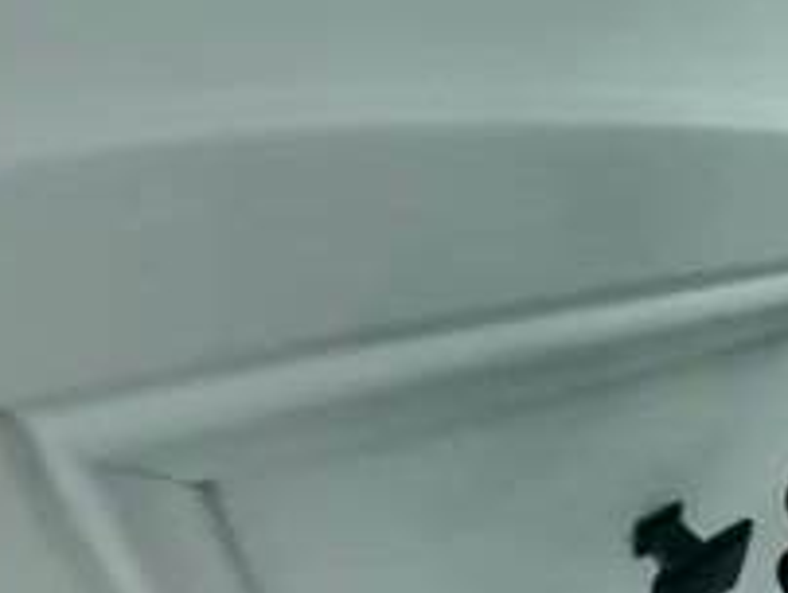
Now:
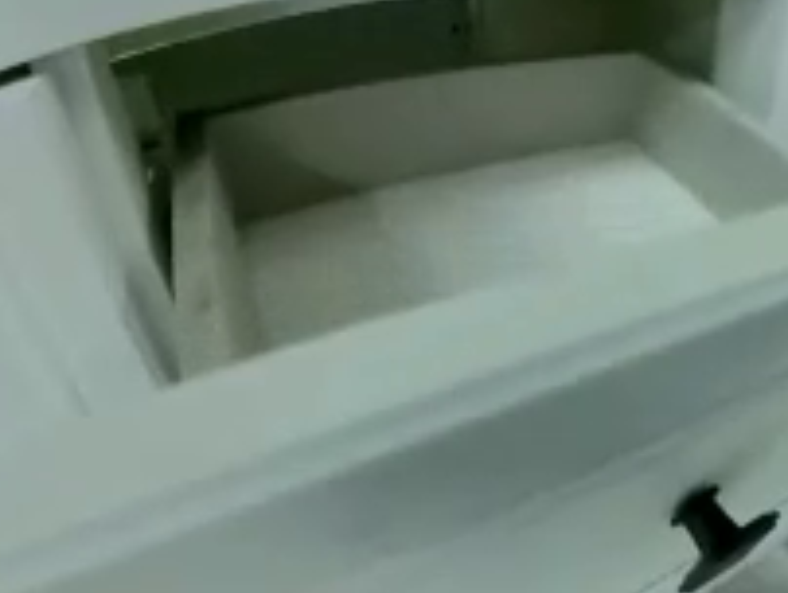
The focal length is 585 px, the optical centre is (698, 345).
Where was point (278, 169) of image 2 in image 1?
hidden
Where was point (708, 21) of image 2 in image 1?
out of view
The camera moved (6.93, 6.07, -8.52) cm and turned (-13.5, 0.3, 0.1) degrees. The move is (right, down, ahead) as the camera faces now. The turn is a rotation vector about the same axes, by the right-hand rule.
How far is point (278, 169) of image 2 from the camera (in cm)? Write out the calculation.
In image 1: hidden, so can't triangulate
Estimated depth ~ 23.0 cm
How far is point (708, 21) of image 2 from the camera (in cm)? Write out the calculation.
In image 1: out of view, so can't triangulate
Estimated depth ~ 29.2 cm
